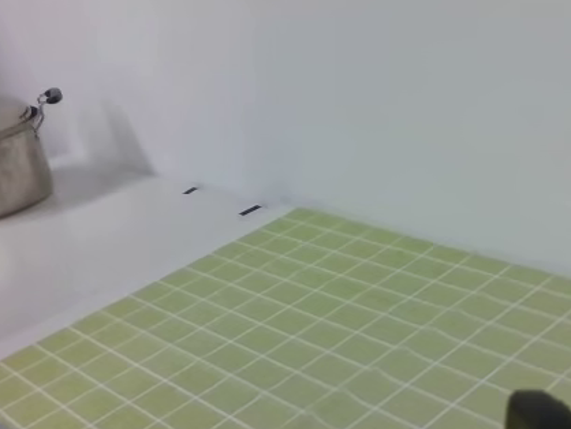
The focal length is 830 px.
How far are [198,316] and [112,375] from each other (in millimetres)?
117

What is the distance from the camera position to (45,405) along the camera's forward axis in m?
0.736

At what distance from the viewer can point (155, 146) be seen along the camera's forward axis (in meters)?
1.324

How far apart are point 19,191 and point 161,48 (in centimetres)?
31.7

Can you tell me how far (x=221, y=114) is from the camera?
1156 mm

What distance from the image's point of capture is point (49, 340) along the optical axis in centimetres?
85.0

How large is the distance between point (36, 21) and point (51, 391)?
89.2 cm

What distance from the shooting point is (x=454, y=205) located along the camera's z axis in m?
0.898

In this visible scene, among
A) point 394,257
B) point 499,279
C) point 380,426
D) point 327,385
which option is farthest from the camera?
point 394,257

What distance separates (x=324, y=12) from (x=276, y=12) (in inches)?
3.18

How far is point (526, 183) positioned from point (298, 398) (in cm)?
31.8

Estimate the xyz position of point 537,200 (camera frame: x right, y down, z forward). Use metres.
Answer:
(0.246, -0.014, 0.817)

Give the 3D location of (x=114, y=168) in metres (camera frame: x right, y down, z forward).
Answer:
(-0.290, -0.077, 1.418)

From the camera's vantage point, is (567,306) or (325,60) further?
(325,60)

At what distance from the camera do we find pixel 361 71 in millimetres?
930

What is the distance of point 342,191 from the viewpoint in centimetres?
102.7

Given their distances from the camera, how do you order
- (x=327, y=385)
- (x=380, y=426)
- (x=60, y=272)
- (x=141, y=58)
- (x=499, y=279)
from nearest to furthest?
(x=380, y=426), (x=327, y=385), (x=499, y=279), (x=60, y=272), (x=141, y=58)

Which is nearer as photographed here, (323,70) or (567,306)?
(567,306)

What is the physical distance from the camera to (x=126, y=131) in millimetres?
1376

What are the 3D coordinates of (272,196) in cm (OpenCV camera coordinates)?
(-1.8, -2.5, 113.9)

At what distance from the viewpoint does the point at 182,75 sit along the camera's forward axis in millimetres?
1195

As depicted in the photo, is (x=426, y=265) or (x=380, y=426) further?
(x=426, y=265)

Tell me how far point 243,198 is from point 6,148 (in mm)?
372
